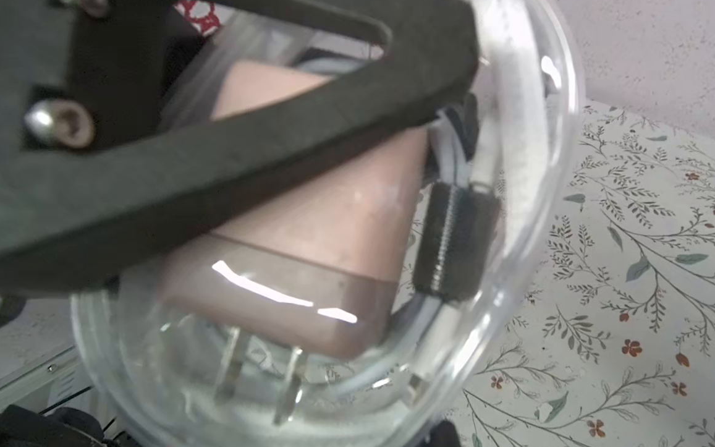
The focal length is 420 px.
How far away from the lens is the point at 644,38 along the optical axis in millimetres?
543

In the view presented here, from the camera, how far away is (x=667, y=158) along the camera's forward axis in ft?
1.610

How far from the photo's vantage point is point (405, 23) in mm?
71

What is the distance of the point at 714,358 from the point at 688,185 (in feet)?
0.762

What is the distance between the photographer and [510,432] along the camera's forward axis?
1.088ft

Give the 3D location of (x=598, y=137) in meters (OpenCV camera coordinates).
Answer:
(0.367, -0.122, 0.572)

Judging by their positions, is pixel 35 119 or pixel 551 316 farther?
pixel 551 316

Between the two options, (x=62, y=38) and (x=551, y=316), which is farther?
(x=551, y=316)

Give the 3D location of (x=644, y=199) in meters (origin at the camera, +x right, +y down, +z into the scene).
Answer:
(0.353, -0.028, 0.455)

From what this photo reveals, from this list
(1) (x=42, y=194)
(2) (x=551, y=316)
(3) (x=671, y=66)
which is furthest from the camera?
(3) (x=671, y=66)

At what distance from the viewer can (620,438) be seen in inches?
11.65

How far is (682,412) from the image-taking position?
290mm

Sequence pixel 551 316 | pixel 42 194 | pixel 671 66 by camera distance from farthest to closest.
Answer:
pixel 671 66 → pixel 551 316 → pixel 42 194

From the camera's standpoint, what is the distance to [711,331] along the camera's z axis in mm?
321

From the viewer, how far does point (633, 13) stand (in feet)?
1.777

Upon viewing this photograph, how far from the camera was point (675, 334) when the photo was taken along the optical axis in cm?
33.2

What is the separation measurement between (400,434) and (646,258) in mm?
434

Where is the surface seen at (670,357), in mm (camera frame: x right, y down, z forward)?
(273, 109, 321)

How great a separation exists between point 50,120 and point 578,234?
495 millimetres

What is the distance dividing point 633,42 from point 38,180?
723 millimetres

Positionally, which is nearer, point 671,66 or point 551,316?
point 551,316

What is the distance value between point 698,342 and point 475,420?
207 mm

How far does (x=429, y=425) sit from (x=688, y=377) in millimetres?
351
